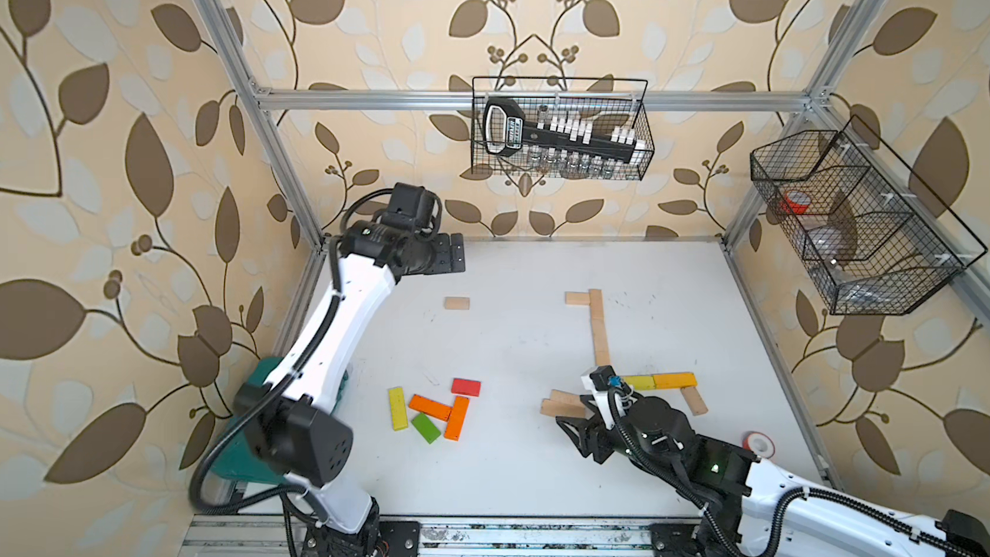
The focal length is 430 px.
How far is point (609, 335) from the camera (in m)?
1.039
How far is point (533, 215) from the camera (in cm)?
119.9
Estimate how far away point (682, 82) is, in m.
0.913
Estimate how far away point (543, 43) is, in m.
0.862
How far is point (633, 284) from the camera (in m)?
1.115
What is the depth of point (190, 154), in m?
0.780
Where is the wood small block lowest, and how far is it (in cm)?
(692, 396), 92.5 cm
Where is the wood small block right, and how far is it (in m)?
(573, 299), 1.089 m
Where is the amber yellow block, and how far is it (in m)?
(667, 380), 0.937 m
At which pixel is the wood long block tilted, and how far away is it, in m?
(597, 311), 1.072 m
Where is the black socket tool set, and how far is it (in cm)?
(506, 130), 87.4 cm
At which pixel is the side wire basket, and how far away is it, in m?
(841, 213), 0.825 m
